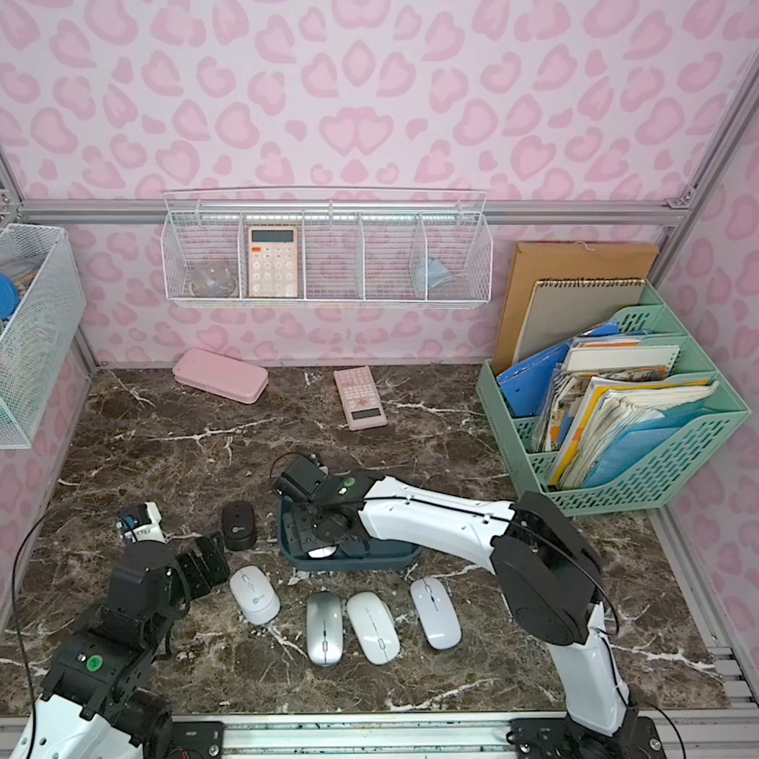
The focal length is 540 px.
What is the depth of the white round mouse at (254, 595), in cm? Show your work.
True span ≈ 10.2 cm
Edge pixels: (238, 568), (271, 622)
Span in pixels = sqrt((271 - 238)^2 + (622 - 568)^2) = 63 px
Distance from the camera = focal length * true span / span in pixels = 540 * 10.2 / 63 = 87.4 cm
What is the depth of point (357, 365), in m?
1.224
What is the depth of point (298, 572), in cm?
91.9
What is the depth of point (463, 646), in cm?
83.9
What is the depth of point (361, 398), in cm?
114.6
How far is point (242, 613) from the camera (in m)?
0.870
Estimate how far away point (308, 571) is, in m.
0.916
